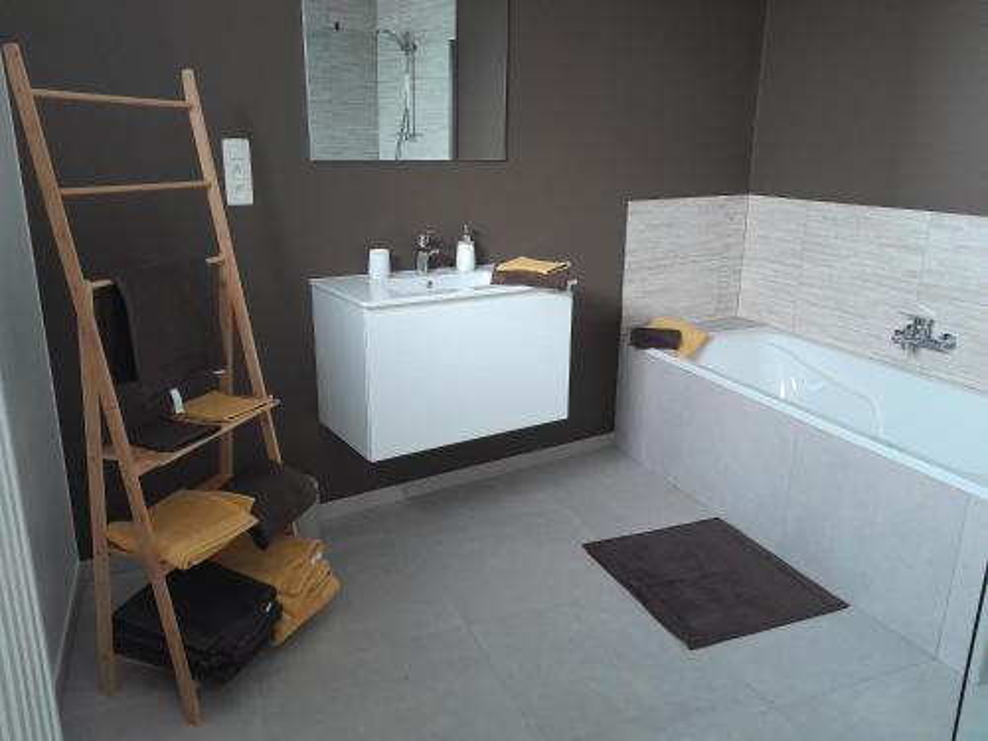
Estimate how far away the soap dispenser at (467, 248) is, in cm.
276.0
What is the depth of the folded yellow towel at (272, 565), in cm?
212.9
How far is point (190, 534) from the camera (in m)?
1.90
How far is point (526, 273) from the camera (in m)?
2.62
